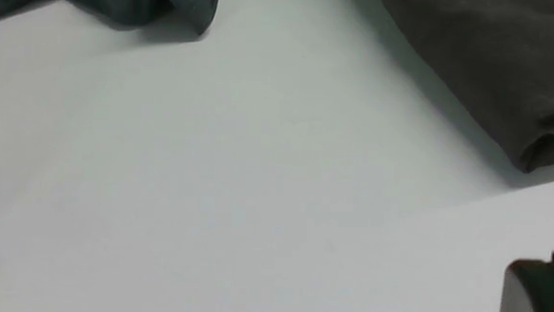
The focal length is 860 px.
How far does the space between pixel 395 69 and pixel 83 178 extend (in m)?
0.153

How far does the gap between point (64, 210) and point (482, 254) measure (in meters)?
0.168

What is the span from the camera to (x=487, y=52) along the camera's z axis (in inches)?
14.12

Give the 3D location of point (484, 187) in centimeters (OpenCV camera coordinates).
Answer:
(8.1, 1.2, 34.2)

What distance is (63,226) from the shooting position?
0.350 meters

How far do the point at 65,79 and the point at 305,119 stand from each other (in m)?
0.129

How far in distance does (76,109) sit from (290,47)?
110mm

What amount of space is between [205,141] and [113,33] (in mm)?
112

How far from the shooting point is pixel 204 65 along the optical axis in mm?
428

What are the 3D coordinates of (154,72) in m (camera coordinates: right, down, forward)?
(-0.061, -0.042, 0.428)

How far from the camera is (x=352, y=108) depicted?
0.389 m

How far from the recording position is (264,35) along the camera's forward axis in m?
0.443

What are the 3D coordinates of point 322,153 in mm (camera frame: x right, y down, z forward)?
(20, -1, 368)

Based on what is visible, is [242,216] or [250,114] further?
[250,114]

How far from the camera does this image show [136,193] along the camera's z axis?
361 mm

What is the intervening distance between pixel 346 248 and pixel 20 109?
185 mm

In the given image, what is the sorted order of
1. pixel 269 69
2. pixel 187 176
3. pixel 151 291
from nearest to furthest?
pixel 151 291 → pixel 187 176 → pixel 269 69

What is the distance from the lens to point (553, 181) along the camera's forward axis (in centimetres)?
34.1

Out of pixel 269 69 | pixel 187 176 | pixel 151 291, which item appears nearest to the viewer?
pixel 151 291

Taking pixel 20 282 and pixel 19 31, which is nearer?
pixel 20 282

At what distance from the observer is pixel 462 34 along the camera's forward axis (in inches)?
14.66

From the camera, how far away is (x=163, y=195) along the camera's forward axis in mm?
359

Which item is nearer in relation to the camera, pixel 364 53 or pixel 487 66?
pixel 487 66
